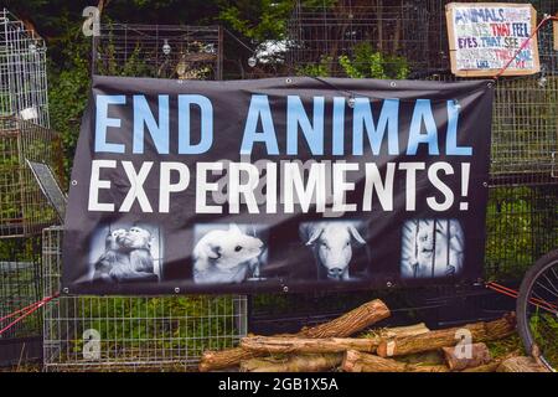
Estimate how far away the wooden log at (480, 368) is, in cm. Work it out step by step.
Edges: (461, 370), (500, 364)
True size ≈ 28.5 cm
Size in the image = √((500 - 461)² + (370 - 364)²) = 39 px
Focal length ≈ 690 px
Distance from the camera = focal length × true size / size in the image = 690 × 28.5 / 39 = 504.2 cm
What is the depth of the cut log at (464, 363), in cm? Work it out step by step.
Edges: (445, 361), (490, 354)
True size ≈ 33.9 cm
Size in the image = √((490 - 445)² + (361 - 354)²) = 46 px
Distance from the camera = focal length × true size / size in the image = 690 × 33.9 / 46 = 508.5 cm
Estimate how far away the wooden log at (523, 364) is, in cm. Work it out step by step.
Edges: (496, 369), (549, 369)
True size ≈ 37.2 cm
Size in the image = 549 - 496 = 53 px
Distance from the camera = focal length × true size / size in the image = 690 × 37.2 / 53 = 484.3 cm
